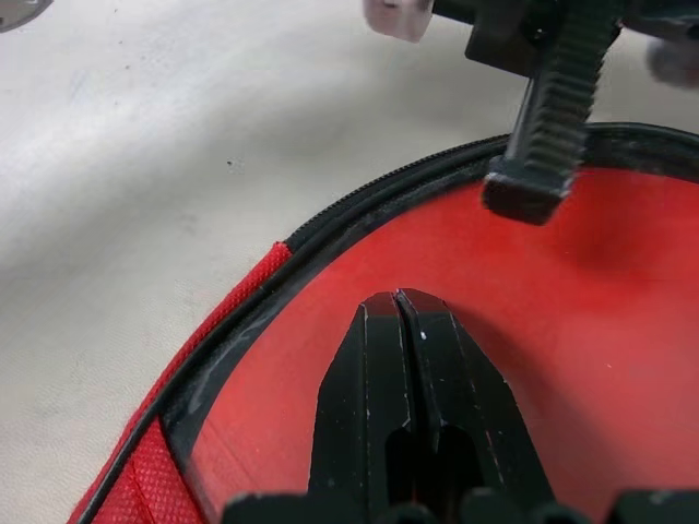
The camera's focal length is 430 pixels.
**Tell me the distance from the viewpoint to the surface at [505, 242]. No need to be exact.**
4 inches

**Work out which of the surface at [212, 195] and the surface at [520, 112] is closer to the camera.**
the surface at [520, 112]

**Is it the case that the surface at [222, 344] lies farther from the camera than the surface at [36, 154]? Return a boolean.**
false

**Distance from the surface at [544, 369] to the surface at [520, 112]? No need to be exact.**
2 inches

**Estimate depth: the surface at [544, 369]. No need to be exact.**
4 inches

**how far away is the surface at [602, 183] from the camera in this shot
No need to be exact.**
4 inches

